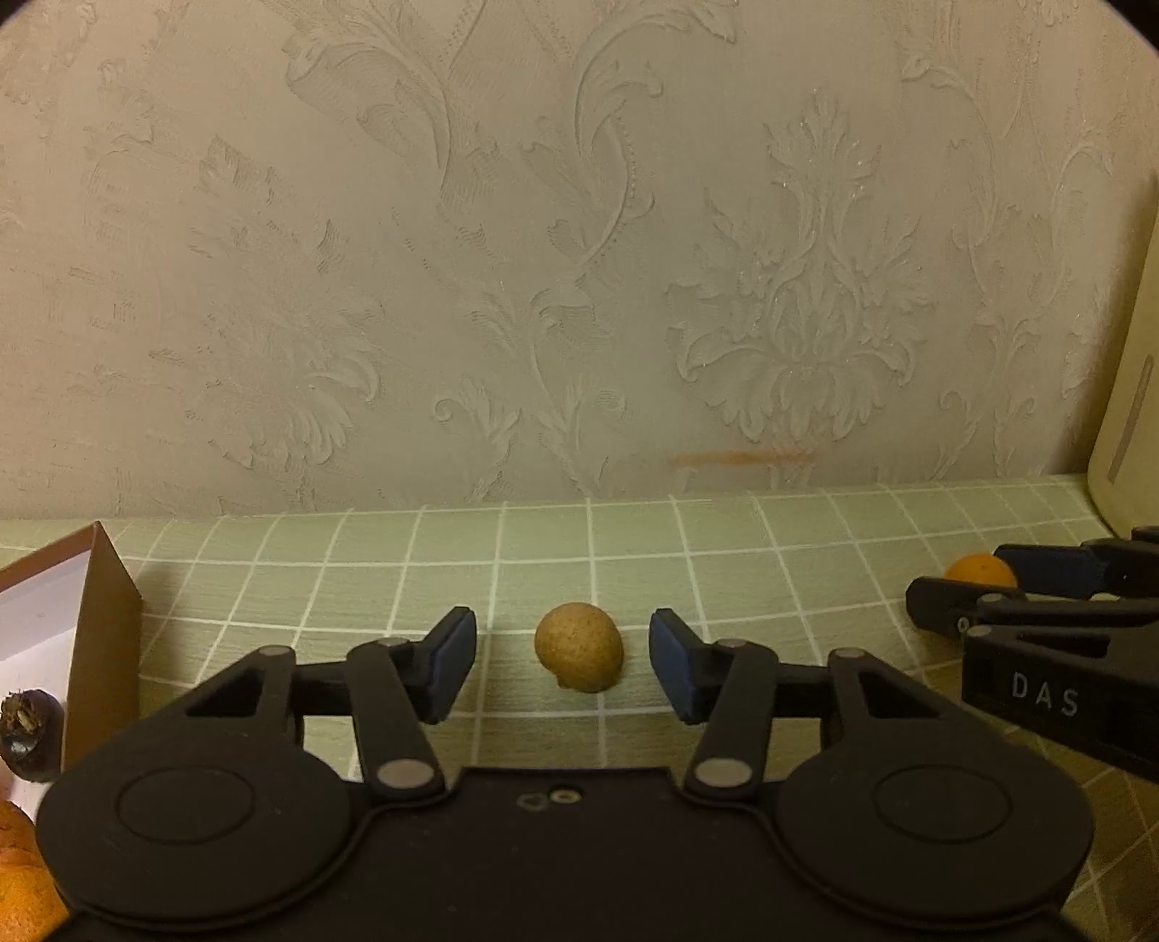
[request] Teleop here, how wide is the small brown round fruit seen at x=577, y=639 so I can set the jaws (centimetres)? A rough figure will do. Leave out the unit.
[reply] 2
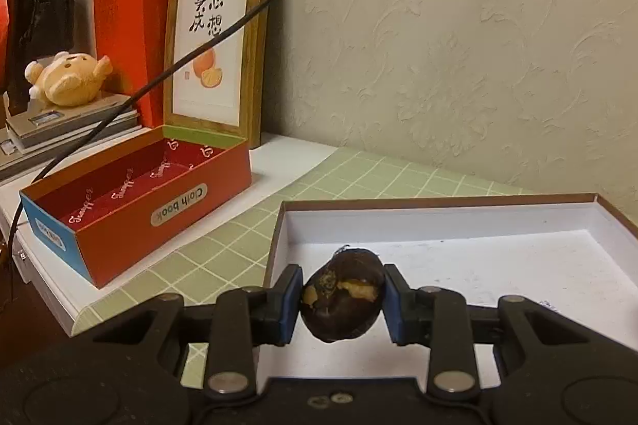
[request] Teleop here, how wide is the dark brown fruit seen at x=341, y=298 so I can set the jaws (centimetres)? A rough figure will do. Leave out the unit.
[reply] 3
